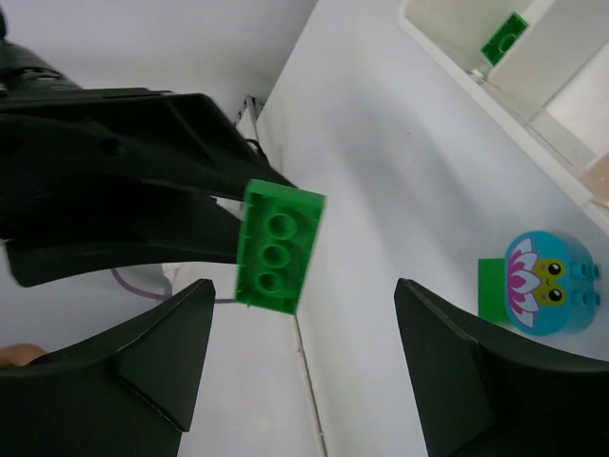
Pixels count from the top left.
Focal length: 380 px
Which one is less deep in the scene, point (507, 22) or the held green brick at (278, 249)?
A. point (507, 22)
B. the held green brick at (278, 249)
B. the held green brick at (278, 249)
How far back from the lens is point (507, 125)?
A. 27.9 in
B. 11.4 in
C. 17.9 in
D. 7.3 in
D. 7.3 in
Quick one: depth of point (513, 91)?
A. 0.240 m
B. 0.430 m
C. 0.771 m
A. 0.240 m
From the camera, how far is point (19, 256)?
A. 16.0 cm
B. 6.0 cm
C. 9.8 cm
A. 16.0 cm
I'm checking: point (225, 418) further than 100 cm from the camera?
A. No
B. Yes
A. No
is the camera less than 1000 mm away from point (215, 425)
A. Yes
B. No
A. Yes
